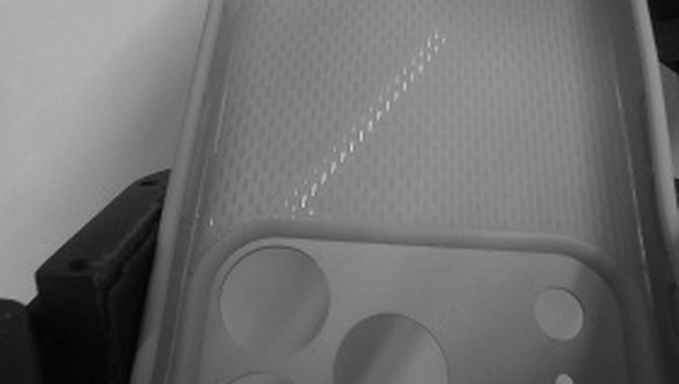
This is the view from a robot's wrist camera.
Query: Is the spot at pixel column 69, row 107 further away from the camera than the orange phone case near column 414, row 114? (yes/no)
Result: yes
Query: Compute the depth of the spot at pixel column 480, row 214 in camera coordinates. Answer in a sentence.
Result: The distance between the lens and the spot at pixel column 480, row 214 is 8.4cm.
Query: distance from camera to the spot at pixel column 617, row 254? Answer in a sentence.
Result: The camera is separated from the spot at pixel column 617, row 254 by 8.2cm.
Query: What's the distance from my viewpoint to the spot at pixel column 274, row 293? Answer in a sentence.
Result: In camera coordinates, the spot at pixel column 274, row 293 has a depth of 17.0cm.
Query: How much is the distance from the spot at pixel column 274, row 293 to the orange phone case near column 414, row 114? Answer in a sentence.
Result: The spot at pixel column 274, row 293 and the orange phone case near column 414, row 114 sit about 9.8cm from each other.
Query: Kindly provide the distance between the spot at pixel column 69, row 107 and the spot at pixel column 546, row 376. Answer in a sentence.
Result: From the spot at pixel column 69, row 107 to the spot at pixel column 546, row 376 it is 17.2cm.
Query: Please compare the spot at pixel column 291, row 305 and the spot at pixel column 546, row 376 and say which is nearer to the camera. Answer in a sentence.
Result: Between the spot at pixel column 291, row 305 and the spot at pixel column 546, row 376, the lens is nearest to the spot at pixel column 546, row 376.
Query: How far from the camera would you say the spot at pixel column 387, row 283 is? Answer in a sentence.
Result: The z-distance from the camera to the spot at pixel column 387, row 283 is 8.0cm.
